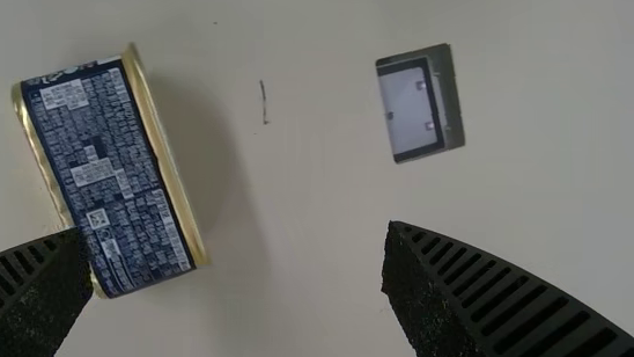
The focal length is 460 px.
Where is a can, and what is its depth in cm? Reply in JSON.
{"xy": [108, 174], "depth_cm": 17.7}
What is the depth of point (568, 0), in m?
0.286
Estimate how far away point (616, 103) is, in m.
0.310
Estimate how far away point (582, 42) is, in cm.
29.4
